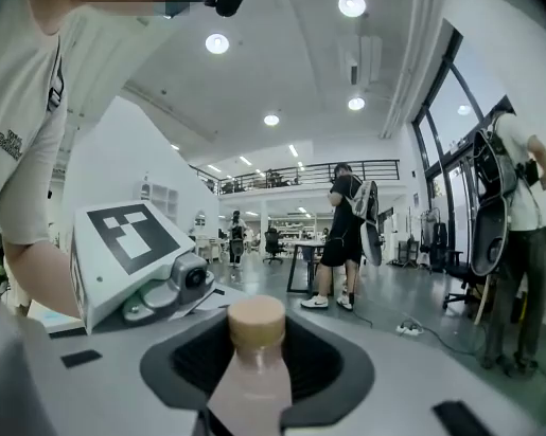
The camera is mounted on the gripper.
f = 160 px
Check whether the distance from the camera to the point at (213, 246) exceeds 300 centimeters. Yes.
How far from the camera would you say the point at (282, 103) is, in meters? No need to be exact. About 5.33 meters.
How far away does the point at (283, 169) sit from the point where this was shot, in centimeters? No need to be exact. About 721 centimeters.
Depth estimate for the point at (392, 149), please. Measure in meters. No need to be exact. About 5.34 meters.
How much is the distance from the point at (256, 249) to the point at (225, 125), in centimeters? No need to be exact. About 589 centimeters.
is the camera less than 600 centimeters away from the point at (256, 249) No.
